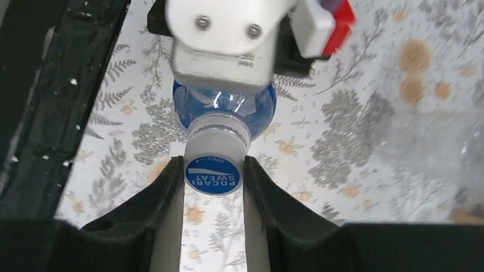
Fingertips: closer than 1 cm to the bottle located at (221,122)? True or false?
false

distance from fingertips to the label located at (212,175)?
0.7 cm

